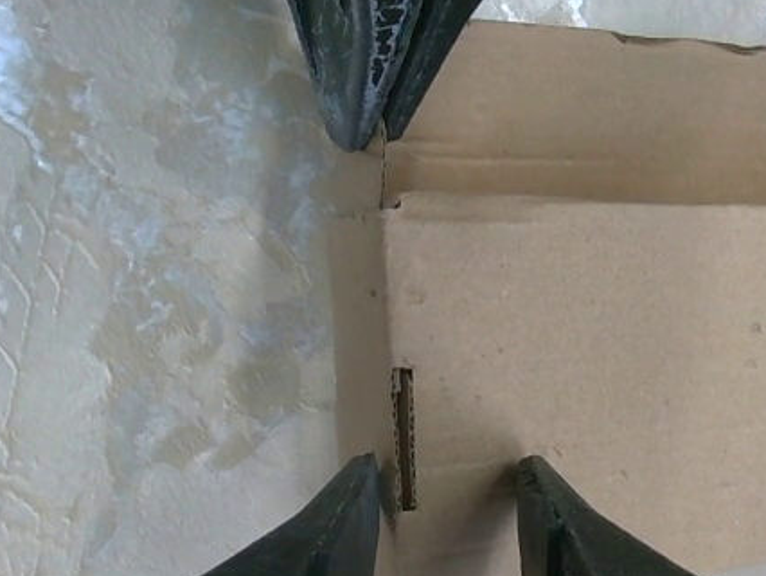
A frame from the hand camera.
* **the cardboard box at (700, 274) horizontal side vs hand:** right
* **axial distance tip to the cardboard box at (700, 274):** 0.040m
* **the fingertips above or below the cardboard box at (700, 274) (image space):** below
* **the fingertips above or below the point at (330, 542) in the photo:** above
